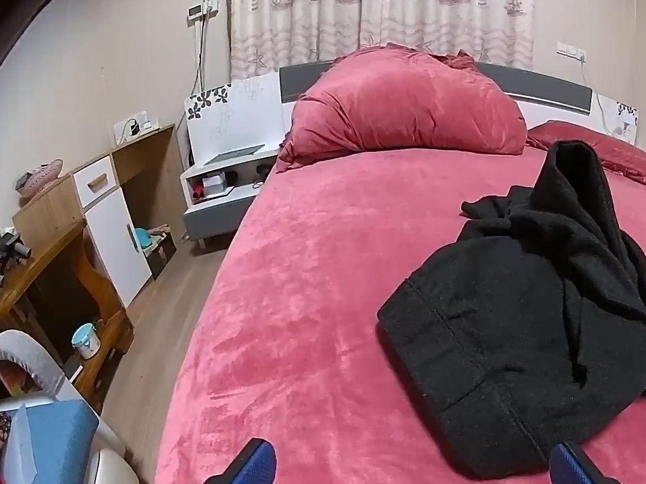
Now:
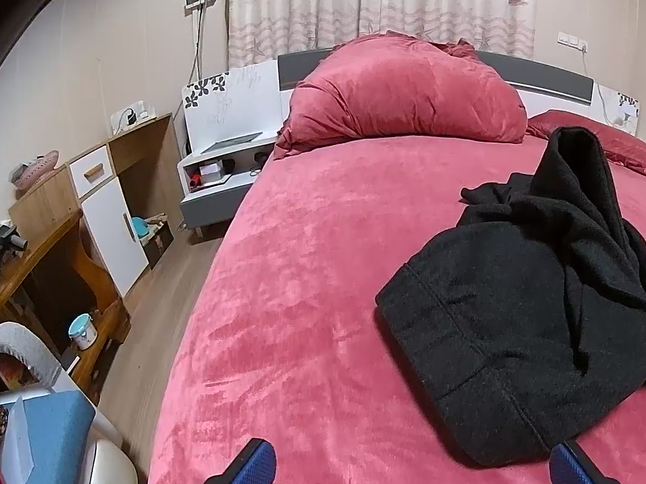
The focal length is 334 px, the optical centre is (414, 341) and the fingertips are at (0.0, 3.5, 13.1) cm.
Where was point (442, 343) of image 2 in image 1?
[443, 358]
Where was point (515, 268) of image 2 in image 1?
[514, 282]
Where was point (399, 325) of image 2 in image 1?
[401, 340]
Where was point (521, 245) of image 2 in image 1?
[520, 259]
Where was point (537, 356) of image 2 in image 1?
[535, 370]
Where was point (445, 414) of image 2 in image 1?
[445, 427]
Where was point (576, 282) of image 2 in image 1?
[575, 295]
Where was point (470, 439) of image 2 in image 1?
[470, 451]
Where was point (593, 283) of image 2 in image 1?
[592, 296]
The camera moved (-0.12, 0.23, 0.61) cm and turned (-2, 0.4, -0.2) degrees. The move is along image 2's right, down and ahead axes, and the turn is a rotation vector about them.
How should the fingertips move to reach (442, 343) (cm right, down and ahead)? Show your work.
Same point in image 1: (443, 358)
Lens distortion: small
Corrected for the turn = (443, 358) rotated by (2, -0.4, 0.2) degrees = (441, 346)
Shift in y = 346 - 343 = 3 px, too small to triangulate
Depth by eye ≈ 26.4 cm
Right of the camera = (x - centre x) * depth / focal length = (442 - 414) * 26.4 / 334 = 2.2 cm
Down from the camera = (y - centre y) * depth / focal length = (343 - 341) * 26.4 / 334 = 0.2 cm
Offset = (right, down, depth) - fingertips = (2.2, 0.2, 26.4) - (0.0, 3.5, 13.1) = (2.2, -3.3, 13.3) cm
Would closing now pinch that exact spot? no
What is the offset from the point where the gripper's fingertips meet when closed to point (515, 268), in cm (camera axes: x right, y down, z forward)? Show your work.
Same point in image 1: (514, 282)
Lens distortion: small
Corrected for the turn = (514, 282) rotated by (2, -0.4, 0.2) degrees = (512, 270)
Shift in x = 512 - 515 = -3 px, too small to triangulate
Depth by eye ≈ 31.3 cm
Right of the camera ≈ 10.0 cm
Down from the camera ≈ -7.2 cm
Offset = (right, down, depth) - fingertips = (10.0, -7.2, 31.3) - (0.0, 3.5, 13.1) = (10.0, -10.7, 18.2) cm
Would closing now pinch that exact spot? no
